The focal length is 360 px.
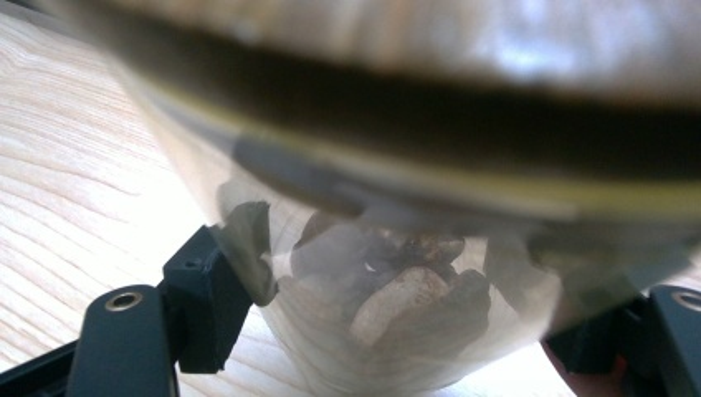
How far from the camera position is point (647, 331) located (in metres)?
0.064

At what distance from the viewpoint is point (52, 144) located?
20.1 cm

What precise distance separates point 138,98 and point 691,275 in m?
0.319

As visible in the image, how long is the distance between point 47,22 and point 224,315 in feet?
1.027

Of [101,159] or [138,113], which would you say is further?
[138,113]

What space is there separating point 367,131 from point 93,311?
14.5 cm

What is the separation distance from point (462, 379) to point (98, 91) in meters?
0.260

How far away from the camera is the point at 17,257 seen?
0.164 meters

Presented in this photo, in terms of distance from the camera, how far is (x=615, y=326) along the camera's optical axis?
0.071 m

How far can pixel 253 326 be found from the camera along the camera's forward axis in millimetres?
147

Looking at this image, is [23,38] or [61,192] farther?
[23,38]

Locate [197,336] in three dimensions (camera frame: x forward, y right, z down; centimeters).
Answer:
(7.1, -3.0, 2.7)

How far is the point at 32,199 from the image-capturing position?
181 mm

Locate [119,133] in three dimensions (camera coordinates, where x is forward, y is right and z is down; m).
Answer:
(0.208, -0.134, -0.038)

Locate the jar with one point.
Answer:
(397, 273)

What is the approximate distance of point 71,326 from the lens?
0.148 m

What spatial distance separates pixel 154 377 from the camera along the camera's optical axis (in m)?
0.049

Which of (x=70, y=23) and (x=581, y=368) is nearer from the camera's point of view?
(x=581, y=368)
